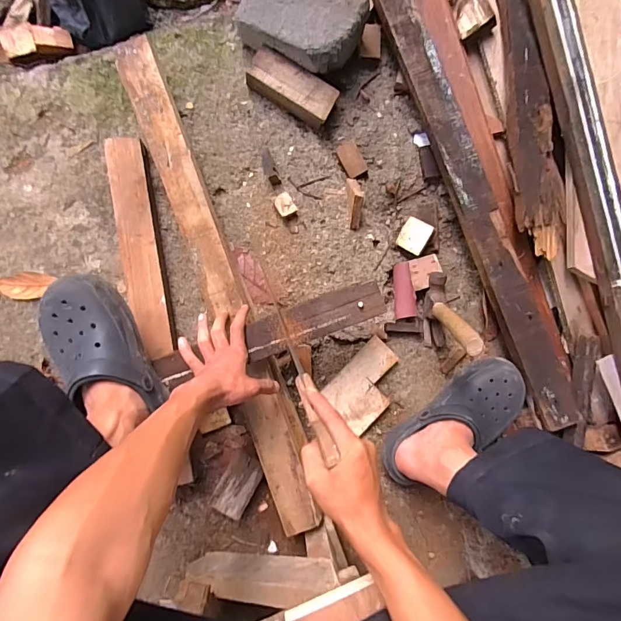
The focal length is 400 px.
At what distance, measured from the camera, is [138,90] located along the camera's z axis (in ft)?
2.063

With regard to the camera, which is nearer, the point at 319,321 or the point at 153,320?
the point at 319,321

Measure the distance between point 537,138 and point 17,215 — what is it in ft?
2.878

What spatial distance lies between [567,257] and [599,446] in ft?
1.072

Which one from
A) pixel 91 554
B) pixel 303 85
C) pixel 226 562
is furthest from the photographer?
pixel 303 85

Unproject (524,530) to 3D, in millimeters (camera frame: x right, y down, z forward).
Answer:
(253, 261, 477)

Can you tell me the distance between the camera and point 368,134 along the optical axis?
751 mm

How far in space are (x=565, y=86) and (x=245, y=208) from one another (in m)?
0.554

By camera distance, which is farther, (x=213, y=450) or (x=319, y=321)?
(x=213, y=450)

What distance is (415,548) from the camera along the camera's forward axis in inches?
27.92

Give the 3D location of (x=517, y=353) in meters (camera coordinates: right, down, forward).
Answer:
(0.348, 0.073, 0.678)

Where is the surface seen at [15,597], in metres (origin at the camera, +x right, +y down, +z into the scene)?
(-0.168, 0.163, 0.230)

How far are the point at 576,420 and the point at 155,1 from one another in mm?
1048

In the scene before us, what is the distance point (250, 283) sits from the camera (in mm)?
706

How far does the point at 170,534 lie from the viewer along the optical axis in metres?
0.682

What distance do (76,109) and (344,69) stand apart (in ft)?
1.575

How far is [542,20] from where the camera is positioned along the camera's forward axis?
0.650 m

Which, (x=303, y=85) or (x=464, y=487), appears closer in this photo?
(x=464, y=487)

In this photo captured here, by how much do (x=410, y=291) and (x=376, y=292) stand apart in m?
0.171

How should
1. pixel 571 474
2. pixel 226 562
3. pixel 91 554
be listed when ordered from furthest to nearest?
pixel 226 562
pixel 571 474
pixel 91 554

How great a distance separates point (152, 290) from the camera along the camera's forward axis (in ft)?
2.162

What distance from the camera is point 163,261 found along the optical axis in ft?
2.290

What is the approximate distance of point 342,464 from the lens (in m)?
0.418
